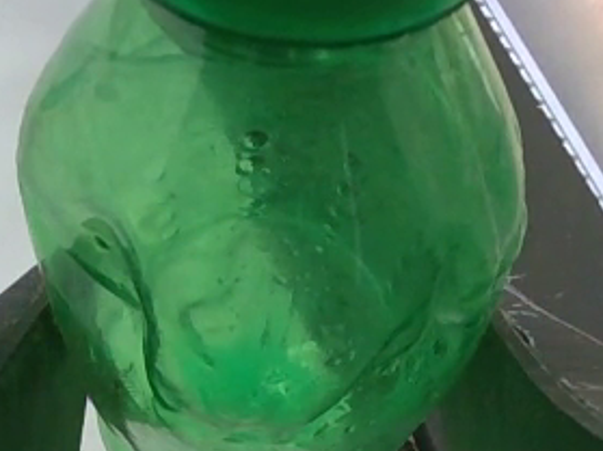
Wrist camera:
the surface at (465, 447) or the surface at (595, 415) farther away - The surface at (465, 447).
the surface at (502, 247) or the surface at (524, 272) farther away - The surface at (524, 272).
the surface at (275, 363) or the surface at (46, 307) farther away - The surface at (46, 307).
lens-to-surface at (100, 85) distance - 0.086 meters.
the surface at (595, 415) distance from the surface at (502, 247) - 0.024 meters.
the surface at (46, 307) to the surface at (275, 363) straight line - 0.042 meters.
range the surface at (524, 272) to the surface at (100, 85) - 0.317 meters.
